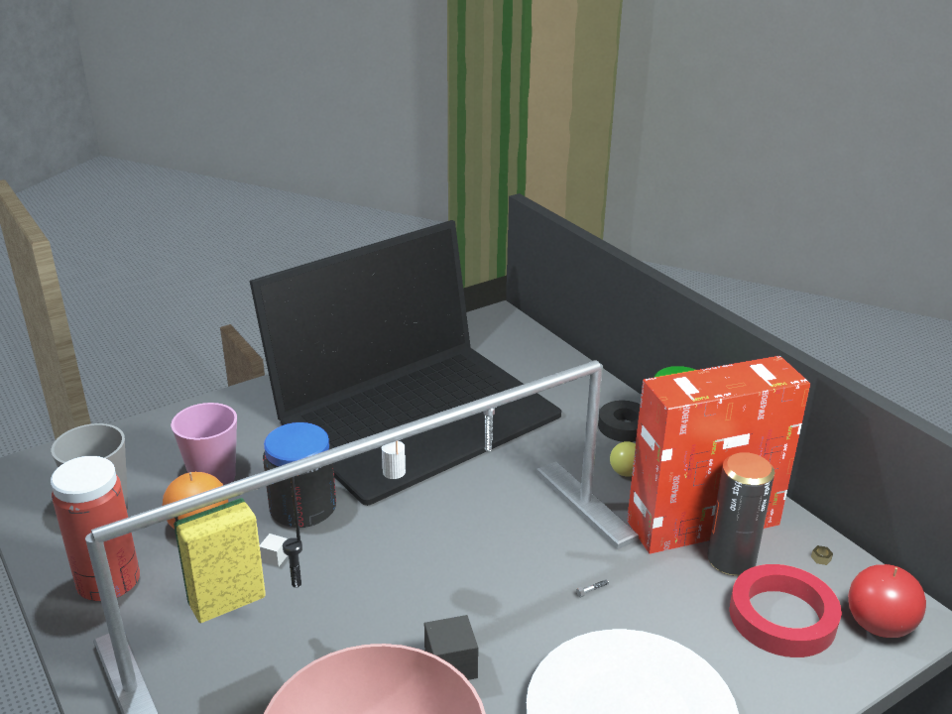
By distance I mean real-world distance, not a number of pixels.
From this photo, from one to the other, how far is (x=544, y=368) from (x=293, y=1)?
2.993 m

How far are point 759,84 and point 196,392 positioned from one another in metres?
2.088

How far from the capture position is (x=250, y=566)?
3.058 feet

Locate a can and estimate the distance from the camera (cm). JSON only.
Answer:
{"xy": [740, 513], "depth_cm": 106.3}

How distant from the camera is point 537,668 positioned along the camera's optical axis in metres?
0.980

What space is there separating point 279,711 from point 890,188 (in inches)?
120.80

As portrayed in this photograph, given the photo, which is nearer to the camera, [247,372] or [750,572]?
[750,572]

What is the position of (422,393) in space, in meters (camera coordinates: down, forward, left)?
(0.050, 1.391, 0.073)

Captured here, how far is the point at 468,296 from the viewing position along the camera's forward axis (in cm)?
255.4

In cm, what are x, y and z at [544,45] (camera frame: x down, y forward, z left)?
(-86.8, 282.9, -19.2)

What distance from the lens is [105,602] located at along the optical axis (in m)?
0.894

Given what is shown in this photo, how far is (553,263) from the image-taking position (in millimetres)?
1521

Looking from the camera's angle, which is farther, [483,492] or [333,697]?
[483,492]

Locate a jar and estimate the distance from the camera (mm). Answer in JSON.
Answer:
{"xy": [308, 485], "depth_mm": 1137}

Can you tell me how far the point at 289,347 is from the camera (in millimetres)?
1317

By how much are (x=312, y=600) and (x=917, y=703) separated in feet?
2.283

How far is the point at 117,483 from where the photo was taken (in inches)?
40.58

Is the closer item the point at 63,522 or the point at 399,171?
the point at 63,522

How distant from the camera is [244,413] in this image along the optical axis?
1369 mm
